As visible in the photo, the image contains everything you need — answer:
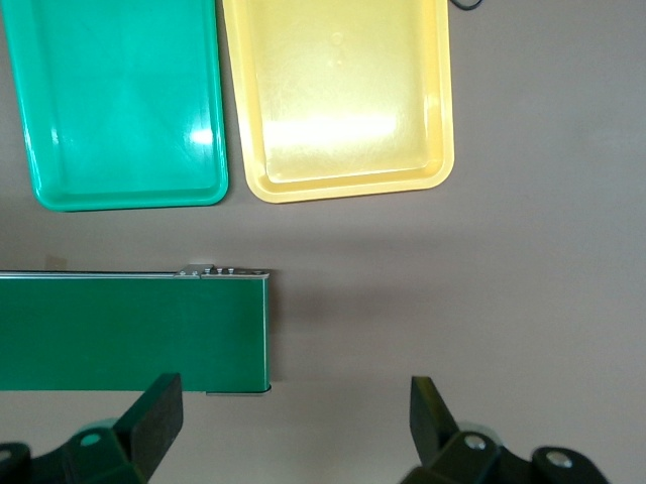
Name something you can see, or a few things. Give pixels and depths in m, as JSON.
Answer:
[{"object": "yellow tray", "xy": [338, 96], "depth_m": 0.504}]

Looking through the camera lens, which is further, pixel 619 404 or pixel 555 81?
pixel 619 404

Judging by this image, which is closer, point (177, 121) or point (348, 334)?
point (177, 121)

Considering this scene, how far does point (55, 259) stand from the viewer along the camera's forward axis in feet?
1.763

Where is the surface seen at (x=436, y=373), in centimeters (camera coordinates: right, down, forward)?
(16.2, 19.0, 56.8)

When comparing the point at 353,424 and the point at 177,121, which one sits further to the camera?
the point at 353,424

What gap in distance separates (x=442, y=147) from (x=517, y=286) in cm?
22.4

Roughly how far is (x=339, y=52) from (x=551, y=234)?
14.79 inches

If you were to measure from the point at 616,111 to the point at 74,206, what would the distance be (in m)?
0.720

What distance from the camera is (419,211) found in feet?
1.735

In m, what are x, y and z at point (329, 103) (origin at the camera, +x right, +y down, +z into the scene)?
(0.005, -0.182, 0.505)

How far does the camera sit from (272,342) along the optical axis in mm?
558

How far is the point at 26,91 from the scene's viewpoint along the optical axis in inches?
18.99

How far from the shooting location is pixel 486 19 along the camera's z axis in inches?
19.25

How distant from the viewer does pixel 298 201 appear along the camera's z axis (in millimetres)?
515

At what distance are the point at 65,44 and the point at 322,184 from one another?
1.217ft

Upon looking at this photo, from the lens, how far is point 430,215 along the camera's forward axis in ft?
1.738

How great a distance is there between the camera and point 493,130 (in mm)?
512
